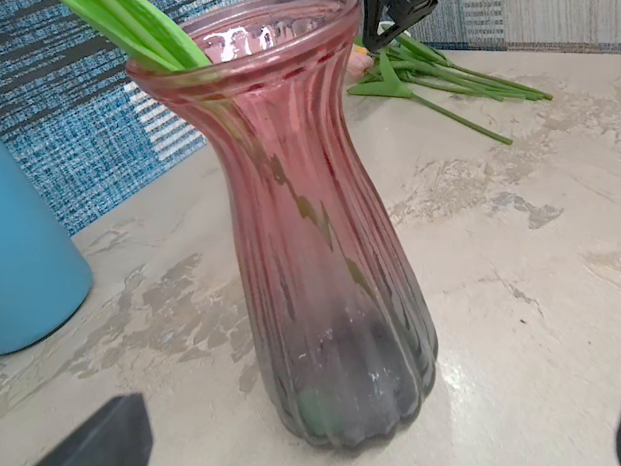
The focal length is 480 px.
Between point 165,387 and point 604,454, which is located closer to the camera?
point 604,454

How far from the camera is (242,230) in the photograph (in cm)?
23.4

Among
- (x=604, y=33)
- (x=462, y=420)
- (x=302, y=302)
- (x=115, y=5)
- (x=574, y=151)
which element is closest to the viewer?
(x=115, y=5)

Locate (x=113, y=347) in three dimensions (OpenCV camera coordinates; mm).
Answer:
(-150, 78, 426)

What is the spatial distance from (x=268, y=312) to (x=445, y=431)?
0.391ft

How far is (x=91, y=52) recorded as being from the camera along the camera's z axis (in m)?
0.592

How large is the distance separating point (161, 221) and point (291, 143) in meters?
0.391

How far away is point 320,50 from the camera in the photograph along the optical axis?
0.564 feet

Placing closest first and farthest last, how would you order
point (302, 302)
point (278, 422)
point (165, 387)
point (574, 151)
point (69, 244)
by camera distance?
point (302, 302) → point (278, 422) → point (165, 387) → point (574, 151) → point (69, 244)

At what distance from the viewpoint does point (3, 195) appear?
1.347ft

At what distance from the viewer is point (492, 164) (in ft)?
1.470

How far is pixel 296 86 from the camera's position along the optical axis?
17.6 centimetres

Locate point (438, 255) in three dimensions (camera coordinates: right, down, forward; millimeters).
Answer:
(102, 14, 382)

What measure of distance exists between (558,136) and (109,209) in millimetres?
539

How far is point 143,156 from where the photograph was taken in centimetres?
66.6

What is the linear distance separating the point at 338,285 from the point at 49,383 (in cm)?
28.5

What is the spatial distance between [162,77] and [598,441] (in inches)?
10.18

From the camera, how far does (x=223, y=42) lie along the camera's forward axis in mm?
238

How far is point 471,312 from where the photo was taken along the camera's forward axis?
1.083ft

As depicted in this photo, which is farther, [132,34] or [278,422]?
[278,422]

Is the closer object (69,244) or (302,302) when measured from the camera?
(302,302)

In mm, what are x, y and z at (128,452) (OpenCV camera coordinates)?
(-31, 35, 98)

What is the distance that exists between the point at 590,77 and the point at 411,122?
21.9 centimetres
